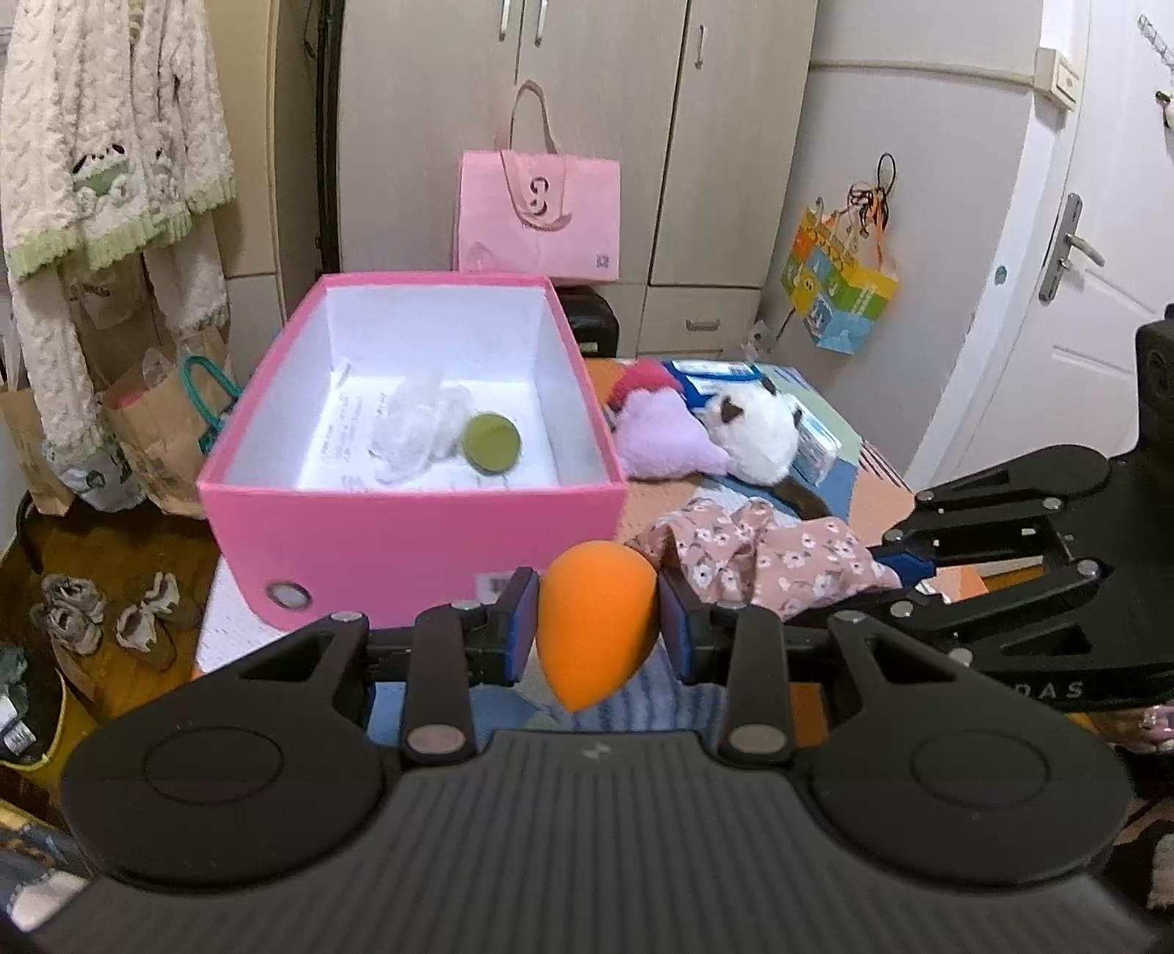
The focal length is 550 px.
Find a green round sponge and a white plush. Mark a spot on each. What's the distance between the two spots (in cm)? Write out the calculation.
Green round sponge: at (489, 442), depth ≈ 40.3 cm
White plush: at (763, 439), depth ≈ 41.6 cm
Offset in the image plane ≈ 21.0 cm
Depth offset = 41.6 - 40.3 = 1.3 cm
Straight-line distance = sqrt(offset in the image plane^2 + depth offset^2) = sqrt(21.0^2 + 1.3^2) = 21.0 cm
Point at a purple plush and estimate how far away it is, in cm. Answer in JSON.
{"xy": [664, 434], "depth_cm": 42.2}
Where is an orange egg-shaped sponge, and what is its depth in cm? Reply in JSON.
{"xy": [594, 624], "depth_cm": 13.7}
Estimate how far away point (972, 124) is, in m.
0.661
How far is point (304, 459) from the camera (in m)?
0.384
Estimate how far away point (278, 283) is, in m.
1.080
